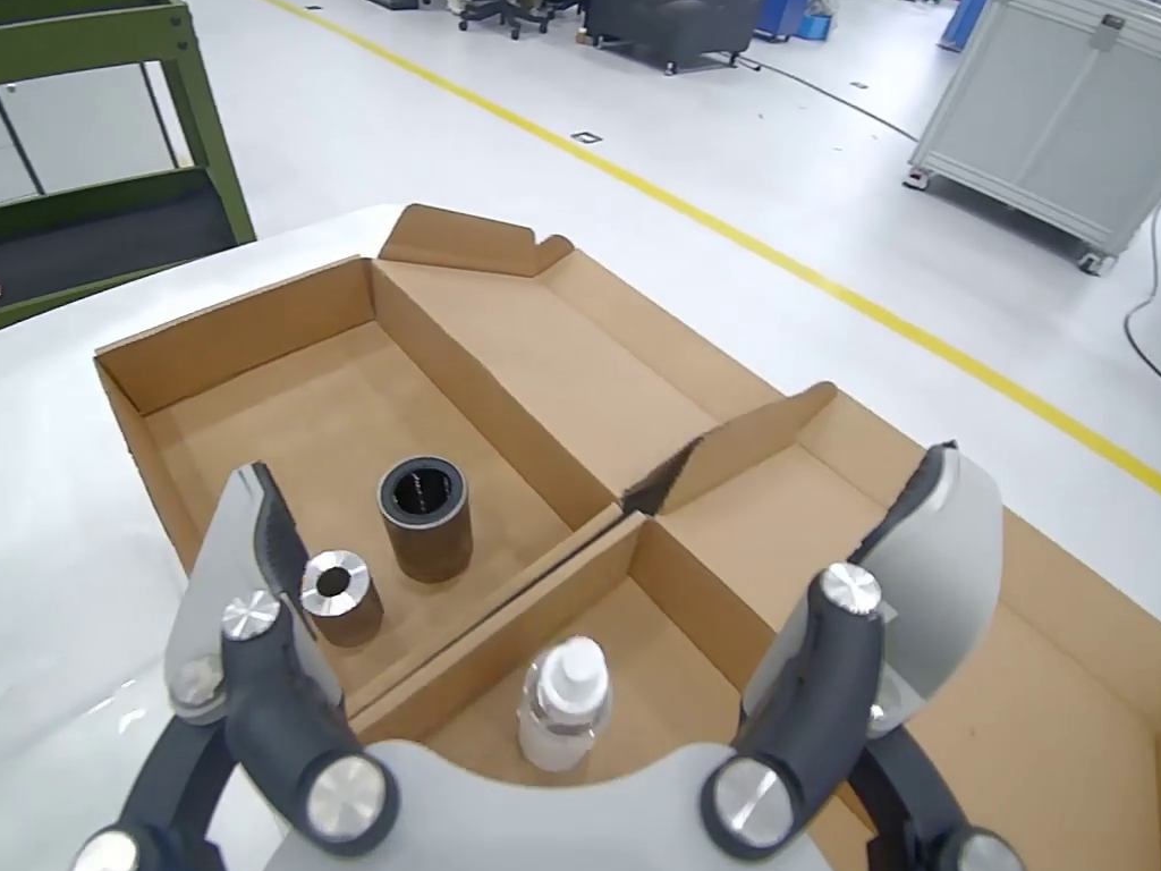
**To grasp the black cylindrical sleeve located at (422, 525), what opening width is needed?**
5 centimeters

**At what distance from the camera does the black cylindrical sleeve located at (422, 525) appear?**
30 centimeters

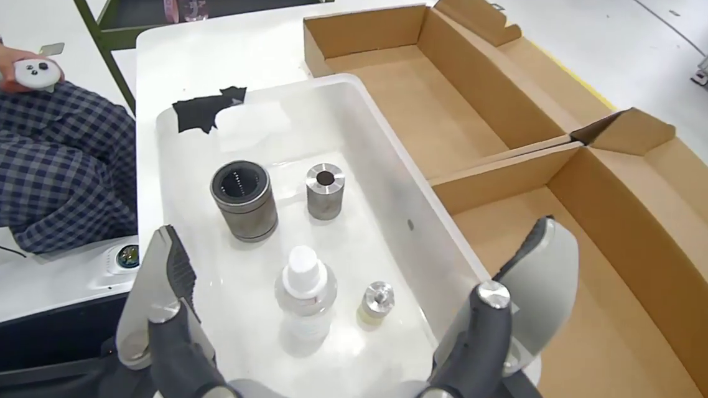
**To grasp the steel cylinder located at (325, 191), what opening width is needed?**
4 centimeters

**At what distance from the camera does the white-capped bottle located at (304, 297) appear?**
18 centimeters

